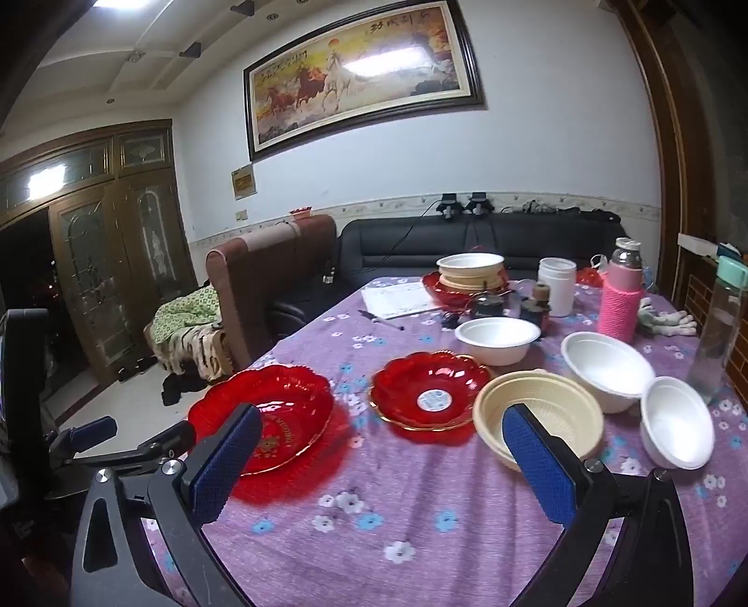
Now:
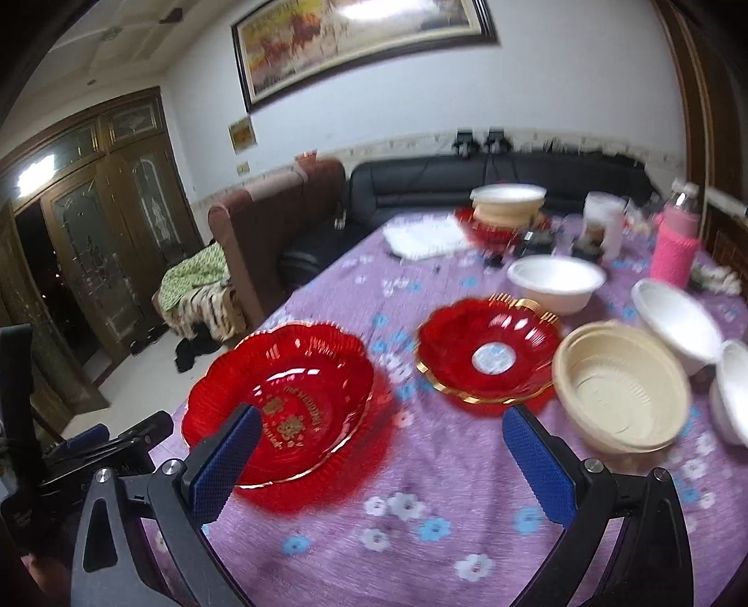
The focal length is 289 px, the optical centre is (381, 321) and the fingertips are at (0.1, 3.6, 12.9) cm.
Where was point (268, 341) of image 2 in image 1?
[255, 377]
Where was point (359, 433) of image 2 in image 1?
[321, 449]
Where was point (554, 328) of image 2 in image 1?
[487, 376]
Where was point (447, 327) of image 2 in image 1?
[398, 375]
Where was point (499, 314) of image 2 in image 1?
[444, 366]
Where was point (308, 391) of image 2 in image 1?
[284, 418]
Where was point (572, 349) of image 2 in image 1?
[494, 392]
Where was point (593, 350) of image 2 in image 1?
[518, 393]
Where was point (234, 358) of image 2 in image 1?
[226, 387]
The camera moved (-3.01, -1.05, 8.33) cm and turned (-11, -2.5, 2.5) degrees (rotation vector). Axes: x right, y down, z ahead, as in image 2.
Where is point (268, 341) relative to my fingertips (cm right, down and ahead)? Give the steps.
Match in image 1: (255, 377)
Lens distortion: too large to triangulate
Depth by eye ~ 30.7 cm
Right of the camera ~ -12.7 cm
Down from the camera ~ 2.2 cm
From the fingertips = (right, down, depth) - fingertips = (-12.7, 2.2, 30.7) - (0.1, 3.6, 12.9) = (-12.8, -1.4, 17.8) cm
Between the fingers? no
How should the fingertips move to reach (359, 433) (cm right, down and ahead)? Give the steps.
Match in image 1: (321, 449)
Lens distortion: too large to triangulate
Depth by eye ~ 24.1 cm
Right of the camera ~ -1.9 cm
Down from the camera ~ 9.9 cm
From the fingertips = (right, down, depth) - fingertips = (-1.9, 9.9, 24.1) - (0.1, 3.6, 12.9) = (-2.0, 6.3, 11.2) cm
Between the fingers? no
